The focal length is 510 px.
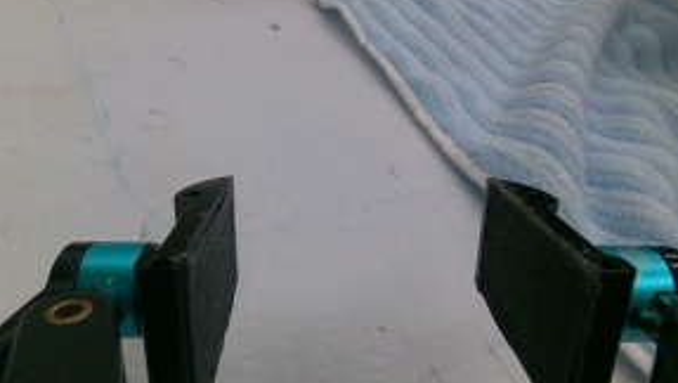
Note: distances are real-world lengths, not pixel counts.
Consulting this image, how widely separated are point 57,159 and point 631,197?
218 millimetres

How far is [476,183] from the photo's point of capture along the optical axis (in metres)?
0.199

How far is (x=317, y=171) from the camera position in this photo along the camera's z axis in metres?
0.180

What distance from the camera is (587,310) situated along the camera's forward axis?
70 millimetres

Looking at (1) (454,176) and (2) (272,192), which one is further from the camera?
(1) (454,176)

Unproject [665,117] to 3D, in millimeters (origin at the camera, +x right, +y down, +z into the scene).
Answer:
(164, -37, 267)

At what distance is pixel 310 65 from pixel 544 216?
161 mm

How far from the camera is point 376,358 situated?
0.134 meters

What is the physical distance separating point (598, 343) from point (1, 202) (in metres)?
0.145

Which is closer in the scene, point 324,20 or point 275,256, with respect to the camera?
point 275,256

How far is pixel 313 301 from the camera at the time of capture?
14.1 centimetres

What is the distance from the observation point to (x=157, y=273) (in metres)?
0.067

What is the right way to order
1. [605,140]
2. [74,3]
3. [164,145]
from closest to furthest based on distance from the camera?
[164,145], [74,3], [605,140]

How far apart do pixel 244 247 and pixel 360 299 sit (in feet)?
0.119

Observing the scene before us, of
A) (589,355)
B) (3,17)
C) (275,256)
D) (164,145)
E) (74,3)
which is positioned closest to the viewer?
(589,355)

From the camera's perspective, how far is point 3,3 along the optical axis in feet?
0.662

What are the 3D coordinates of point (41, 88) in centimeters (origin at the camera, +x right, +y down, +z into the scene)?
(-10.4, -3.6, 17.2)

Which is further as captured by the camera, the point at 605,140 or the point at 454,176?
the point at 605,140

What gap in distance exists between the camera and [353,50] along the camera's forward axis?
0.248m

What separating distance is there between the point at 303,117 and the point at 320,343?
96mm

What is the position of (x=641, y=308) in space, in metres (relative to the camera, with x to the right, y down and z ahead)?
(0.043, 0.017, 0.075)

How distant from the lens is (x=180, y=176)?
6.35 inches

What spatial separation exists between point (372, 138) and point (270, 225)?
64 mm
